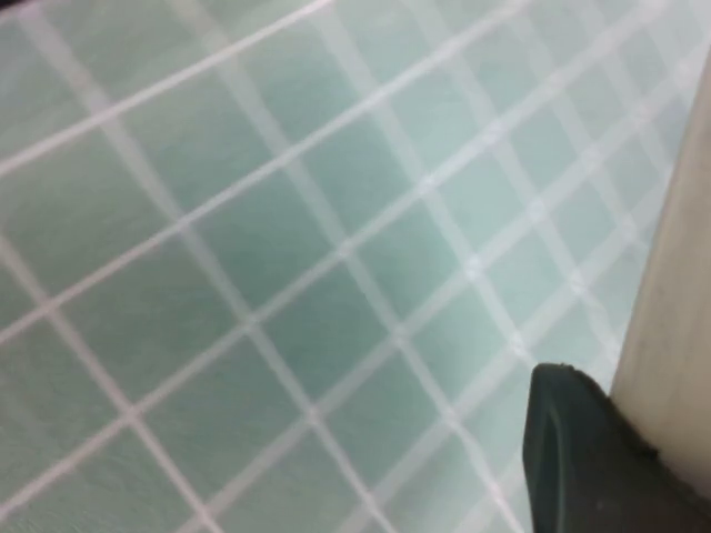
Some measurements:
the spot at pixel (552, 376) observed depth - 11 cm
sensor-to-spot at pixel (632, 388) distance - 10 cm
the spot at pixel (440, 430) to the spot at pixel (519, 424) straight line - 3 cm
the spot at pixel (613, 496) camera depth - 7 cm
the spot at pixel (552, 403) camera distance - 10 cm
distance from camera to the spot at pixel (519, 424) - 23 cm
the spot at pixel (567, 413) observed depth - 9 cm
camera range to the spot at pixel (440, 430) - 21 cm
